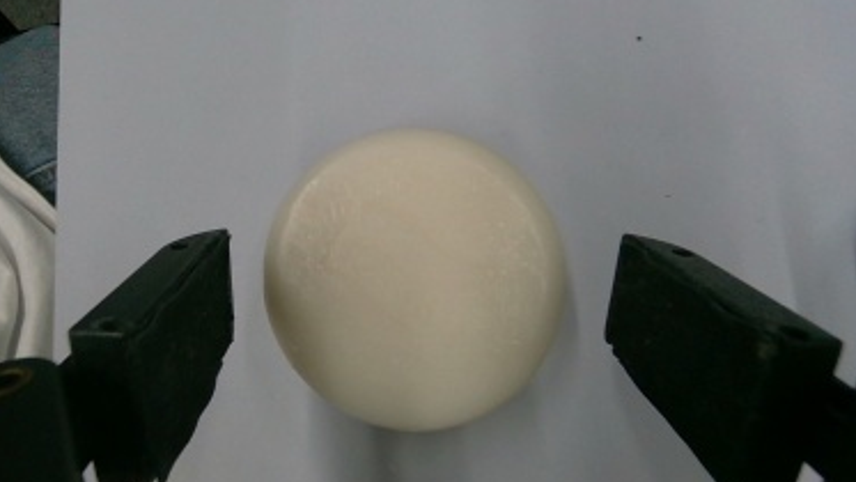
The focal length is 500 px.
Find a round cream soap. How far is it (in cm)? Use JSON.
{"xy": [414, 278], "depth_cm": 10.0}
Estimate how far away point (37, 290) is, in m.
0.236
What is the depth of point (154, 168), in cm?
14.5
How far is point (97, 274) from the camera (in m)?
0.142
